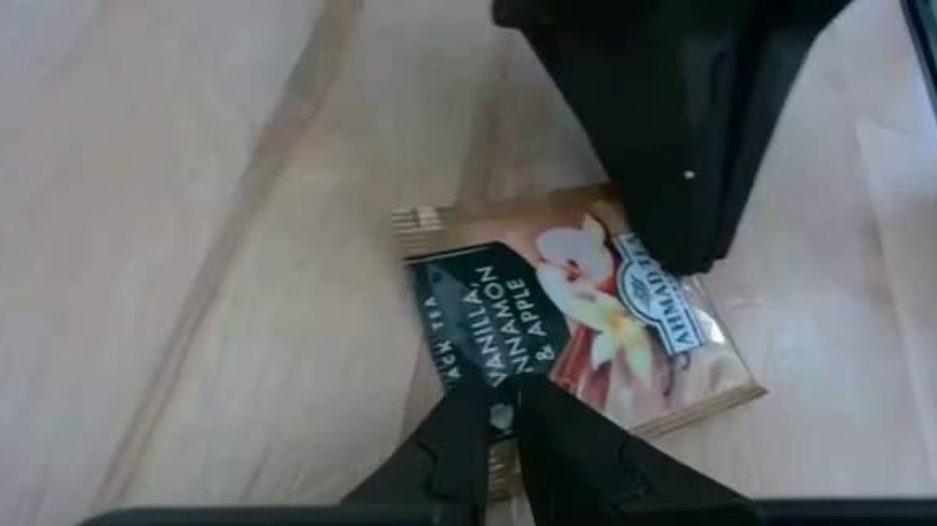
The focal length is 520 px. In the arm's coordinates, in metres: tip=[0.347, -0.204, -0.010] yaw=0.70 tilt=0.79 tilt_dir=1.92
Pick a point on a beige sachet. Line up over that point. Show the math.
Beige sachet: at (583, 323)
Spot straight below the gripper: (496, 387)
Gap right in the picture ~ 0.018 m
Gap up in the picture ~ 0.014 m
Picture right, in the arm's axes = (cos(yaw), sin(yaw)) = (cos(0.70), sin(0.70)) = (0.765, 0.644)
Picture up, in the arm's axes = (-sin(yaw), cos(yaw)) = (-0.644, 0.765)
Move = gap right * picture right + gap up * picture up = 0.018 * (0.765, 0.644) + 0.014 * (-0.644, 0.765) = (0.005, 0.022) m
Target = tip + move = (0.347, -0.204) + (0.005, 0.022) = (0.352, -0.182) m
Distance to move = sqrt(0.005**2 + 0.022**2) = 0.023 m
Already lined up (within 0.02 m)? 0.023 >= 0.02, so no
